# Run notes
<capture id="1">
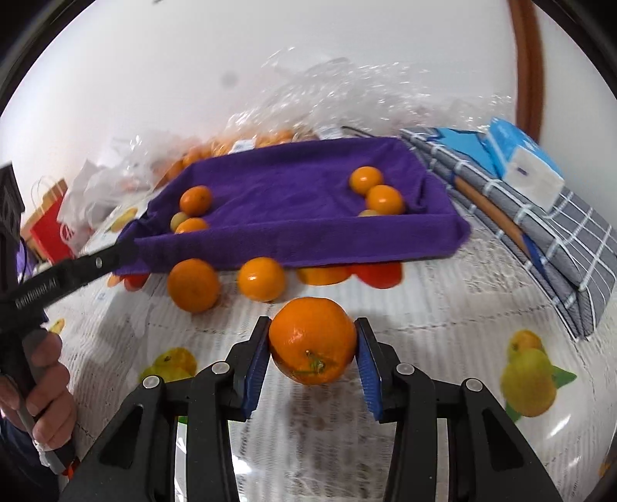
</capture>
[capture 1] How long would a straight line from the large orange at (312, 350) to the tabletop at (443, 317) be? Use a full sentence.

The real-world distance between the large orange at (312, 350) and the tabletop at (443, 317) is approximately 9.9 cm.

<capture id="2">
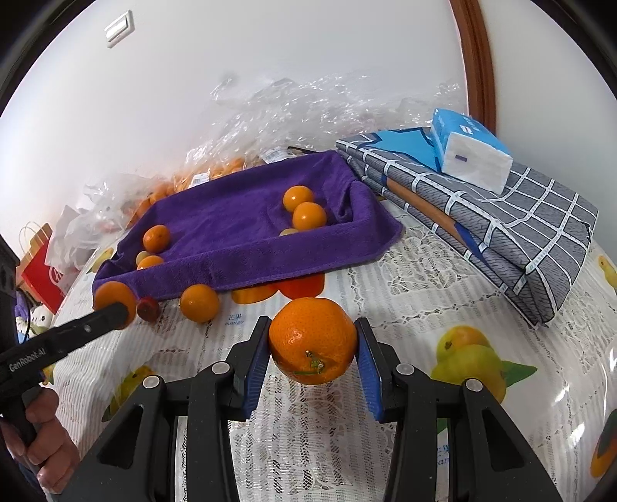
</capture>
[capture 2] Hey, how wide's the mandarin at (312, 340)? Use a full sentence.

The mandarin at (312, 340) measures 3.9 cm across.

